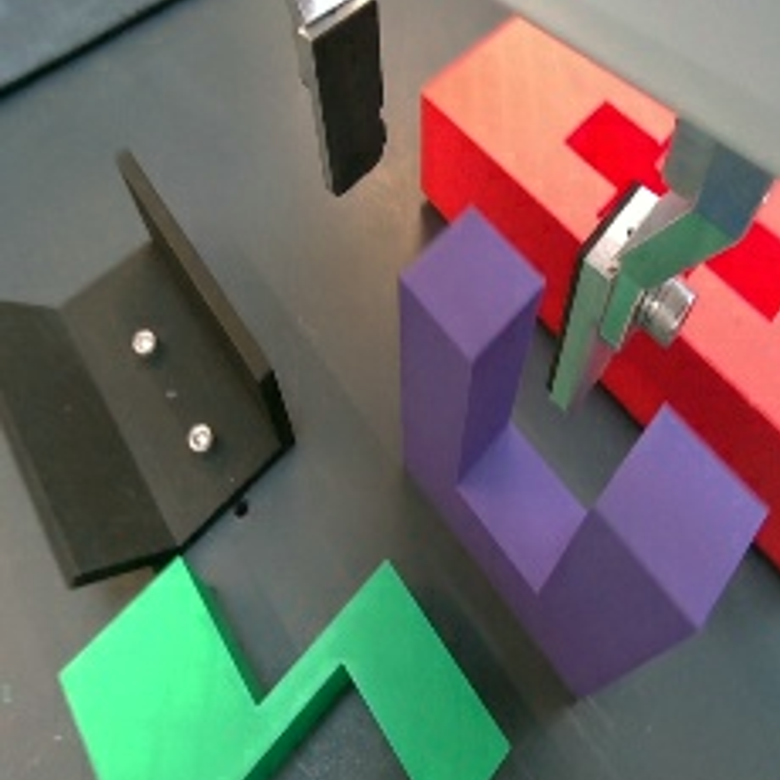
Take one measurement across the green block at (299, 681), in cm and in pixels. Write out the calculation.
Actual span ~ 13.1 cm
Edge pixels: (62, 681), (466, 681)
Span in the image = 466 - 62 = 404 px
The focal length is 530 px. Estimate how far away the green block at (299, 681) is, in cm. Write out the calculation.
Depth = focal length * actual span / span in the image = 530 * 13.1 / 404 = 17.2 cm
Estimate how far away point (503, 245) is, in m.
0.155
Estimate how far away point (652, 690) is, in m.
0.200
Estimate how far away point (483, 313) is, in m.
0.145
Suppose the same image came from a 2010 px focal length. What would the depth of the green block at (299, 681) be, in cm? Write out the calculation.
Depth = focal length * actual span / span in the image = 2010 * 13.1 / 404 = 65.2 cm
